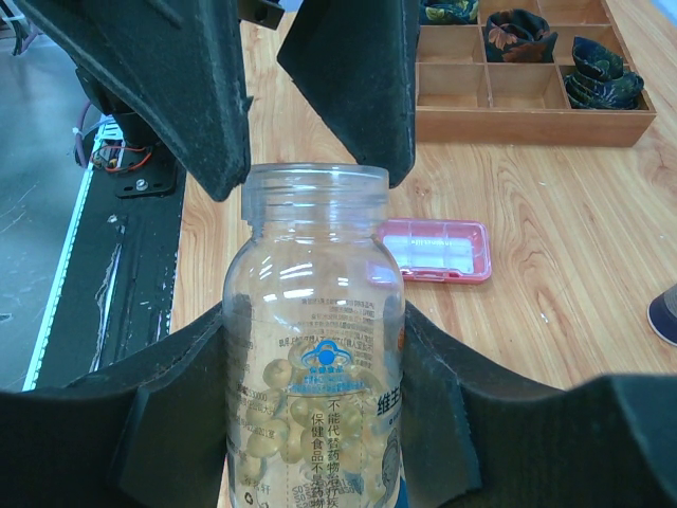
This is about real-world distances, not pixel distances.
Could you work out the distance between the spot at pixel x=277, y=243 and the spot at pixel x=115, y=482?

Approximately 5.5 cm.

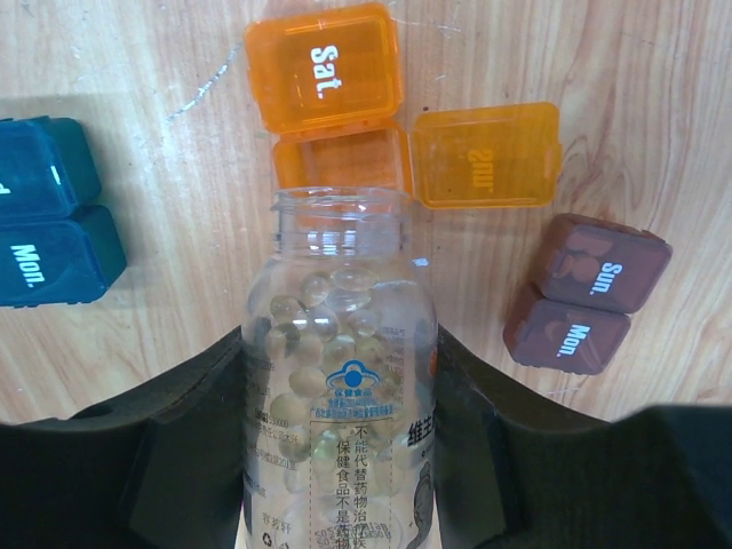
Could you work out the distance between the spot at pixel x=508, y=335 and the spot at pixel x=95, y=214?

Approximately 15.2 cm.

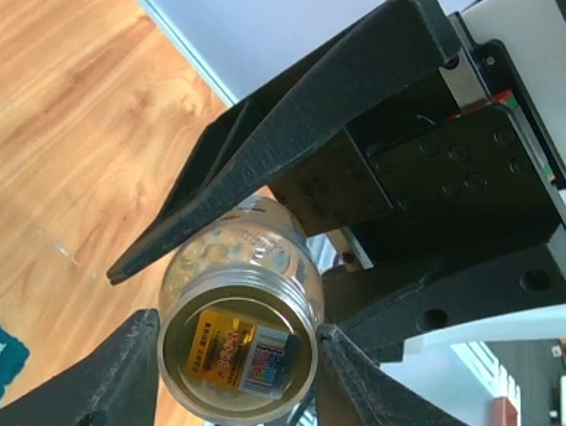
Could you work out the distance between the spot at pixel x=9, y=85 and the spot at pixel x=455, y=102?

Approximately 37.6 cm.

